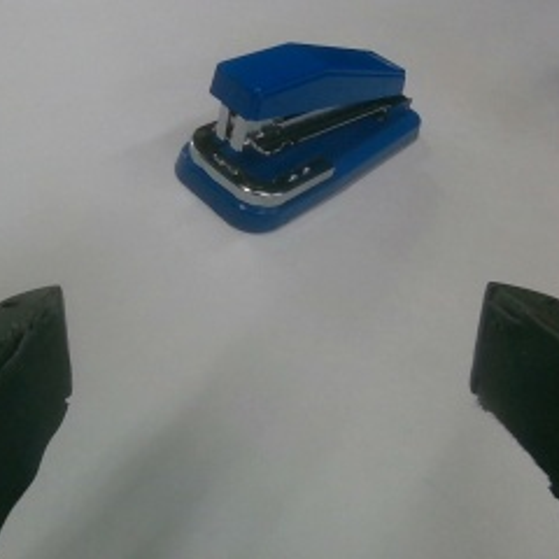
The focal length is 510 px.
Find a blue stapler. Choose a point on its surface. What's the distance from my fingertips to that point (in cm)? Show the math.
Where the fingertips would meet: pixel (267, 308), depth ≈ 11.2 cm
Blue stapler: pixel (252, 164), depth ≈ 20.7 cm
Ahead = object depth - fingertip depth = 20.7 - 11.2 = 9.5 cm
Right of the fingertips ≈ 0.3 cm
Down from the fingertips ≈ -5.4 cm
Distance = sqrt(ahead^2 + right^2 + down^2) = sqrt(9.5^2 + 0.3^2 + (-5.4)^2) = 10.9 cm
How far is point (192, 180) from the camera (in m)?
0.215
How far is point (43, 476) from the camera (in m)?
0.135
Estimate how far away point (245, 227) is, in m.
0.204
